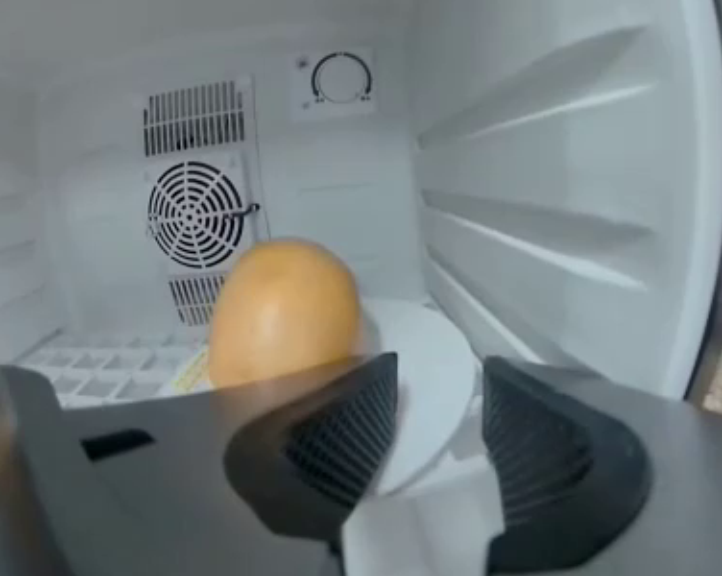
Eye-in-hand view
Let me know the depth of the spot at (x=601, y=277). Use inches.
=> The distance between the lens and the spot at (x=601, y=277) is 2.2 inches.
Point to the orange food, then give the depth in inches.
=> (x=283, y=313), 4.7 inches
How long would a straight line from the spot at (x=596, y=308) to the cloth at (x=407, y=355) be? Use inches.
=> No cloth in view, so I can't say.
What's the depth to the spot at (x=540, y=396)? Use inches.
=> The camera sees the spot at (x=540, y=396) at a depth of 2.8 inches.
